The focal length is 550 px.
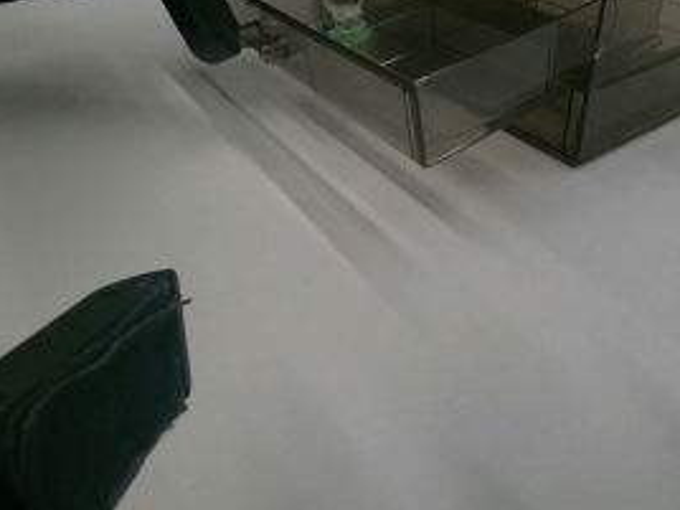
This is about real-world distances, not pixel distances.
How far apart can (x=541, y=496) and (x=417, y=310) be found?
6.8 cm

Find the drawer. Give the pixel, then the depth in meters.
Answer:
[404,54], 0.300 meters

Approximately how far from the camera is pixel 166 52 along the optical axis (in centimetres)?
38.8

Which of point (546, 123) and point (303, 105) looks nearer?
point (546, 123)

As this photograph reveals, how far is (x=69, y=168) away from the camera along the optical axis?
0.901 feet

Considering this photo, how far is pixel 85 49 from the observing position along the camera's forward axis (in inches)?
15.93

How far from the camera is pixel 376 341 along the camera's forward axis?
0.17 metres

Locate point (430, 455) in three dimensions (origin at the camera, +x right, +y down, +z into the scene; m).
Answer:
(0.023, 0.051, 0.138)

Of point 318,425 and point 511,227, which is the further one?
point 511,227

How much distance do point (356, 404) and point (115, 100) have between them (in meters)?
0.26

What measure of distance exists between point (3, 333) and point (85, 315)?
143mm

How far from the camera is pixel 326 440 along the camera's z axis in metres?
0.15

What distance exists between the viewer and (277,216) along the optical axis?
0.741 ft

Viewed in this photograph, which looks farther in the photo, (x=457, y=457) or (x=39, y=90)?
(x=39, y=90)

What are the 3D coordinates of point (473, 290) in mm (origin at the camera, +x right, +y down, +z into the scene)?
(45, 12, 181)

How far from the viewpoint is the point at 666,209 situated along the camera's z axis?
200 millimetres

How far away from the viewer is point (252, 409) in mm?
157
